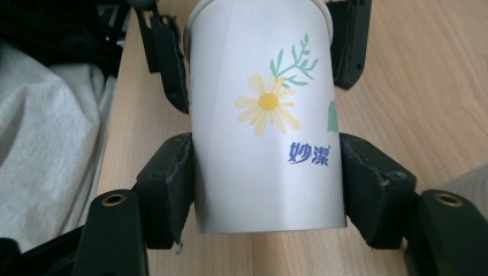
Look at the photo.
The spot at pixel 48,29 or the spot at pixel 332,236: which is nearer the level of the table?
It's the spot at pixel 332,236.
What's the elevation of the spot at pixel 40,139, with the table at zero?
It's 29 mm up.
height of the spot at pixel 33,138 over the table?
It's 31 mm up.
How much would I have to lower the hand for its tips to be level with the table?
The tips are 80 mm up.
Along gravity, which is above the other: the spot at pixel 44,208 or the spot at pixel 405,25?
The spot at pixel 44,208 is higher.
